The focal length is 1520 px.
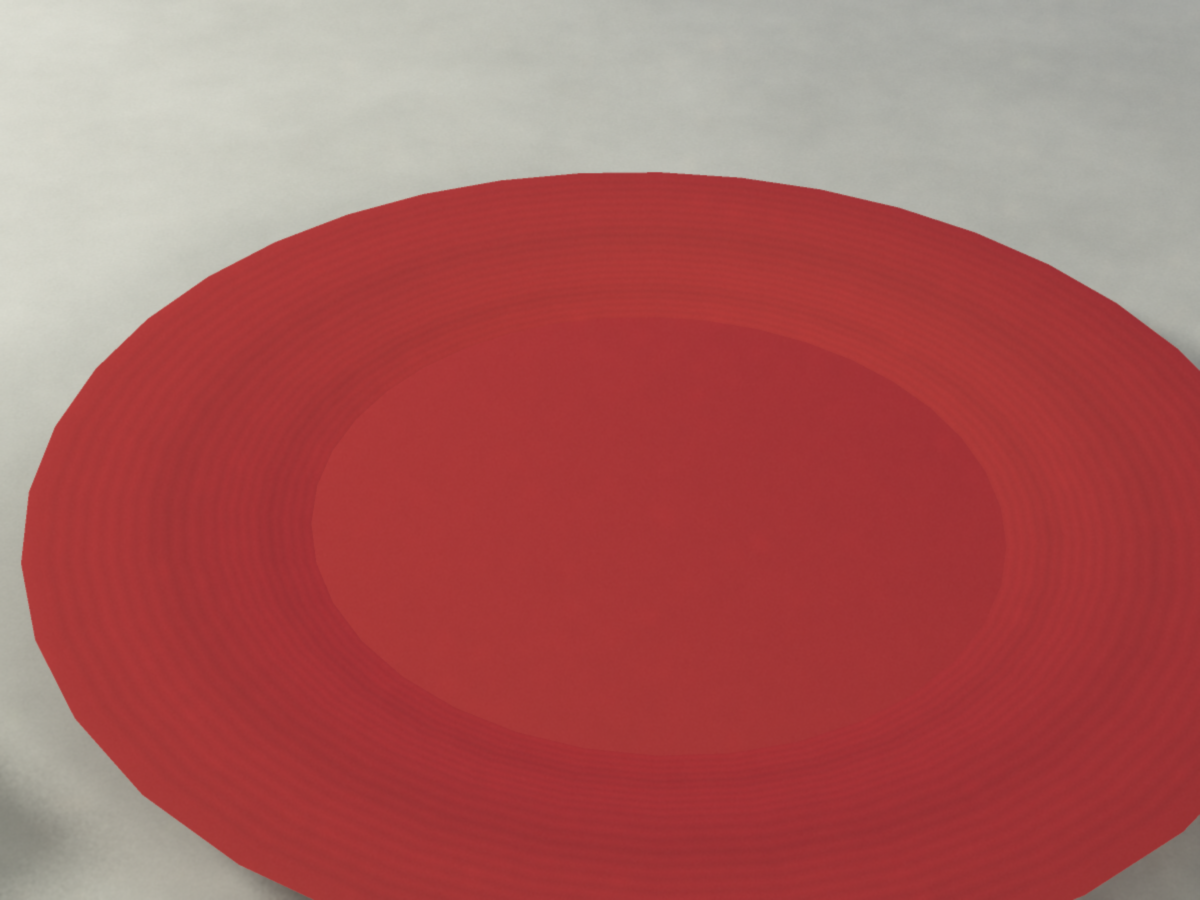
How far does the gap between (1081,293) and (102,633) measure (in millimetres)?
228

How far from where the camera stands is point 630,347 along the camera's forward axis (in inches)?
13.95

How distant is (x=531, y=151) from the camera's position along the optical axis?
44.7 centimetres

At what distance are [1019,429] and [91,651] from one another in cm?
19.2

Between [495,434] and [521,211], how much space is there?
83mm

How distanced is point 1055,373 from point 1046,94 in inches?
7.28

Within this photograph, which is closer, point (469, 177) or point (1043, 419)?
point (1043, 419)

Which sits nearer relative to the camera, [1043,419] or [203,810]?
[203,810]

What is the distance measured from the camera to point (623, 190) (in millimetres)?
393

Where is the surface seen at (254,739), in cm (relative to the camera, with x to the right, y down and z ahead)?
(-5.5, 4.6, 24.3)

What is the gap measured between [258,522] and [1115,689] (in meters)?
0.161

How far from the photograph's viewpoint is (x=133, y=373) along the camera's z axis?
321 millimetres

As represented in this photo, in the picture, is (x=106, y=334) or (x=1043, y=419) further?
(x=106, y=334)

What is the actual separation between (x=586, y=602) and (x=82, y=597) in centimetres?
9.0

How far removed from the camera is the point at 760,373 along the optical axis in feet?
1.136

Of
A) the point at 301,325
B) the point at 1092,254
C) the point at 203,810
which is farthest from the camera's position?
the point at 1092,254

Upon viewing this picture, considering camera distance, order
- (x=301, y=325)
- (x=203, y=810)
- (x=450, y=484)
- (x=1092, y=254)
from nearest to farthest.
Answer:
(x=203, y=810), (x=450, y=484), (x=301, y=325), (x=1092, y=254)

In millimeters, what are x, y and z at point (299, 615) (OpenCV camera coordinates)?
(-55, 30, 276)

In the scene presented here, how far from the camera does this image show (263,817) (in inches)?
8.94

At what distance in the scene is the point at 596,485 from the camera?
0.312 metres

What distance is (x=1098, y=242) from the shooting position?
1.335 feet

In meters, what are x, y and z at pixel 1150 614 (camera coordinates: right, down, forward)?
(0.098, 0.029, 0.271)

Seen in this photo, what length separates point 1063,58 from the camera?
510 mm
